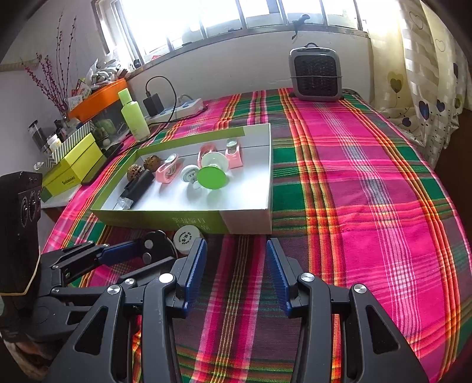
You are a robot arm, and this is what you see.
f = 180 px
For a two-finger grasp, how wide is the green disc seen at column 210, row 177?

3.3 centimetres

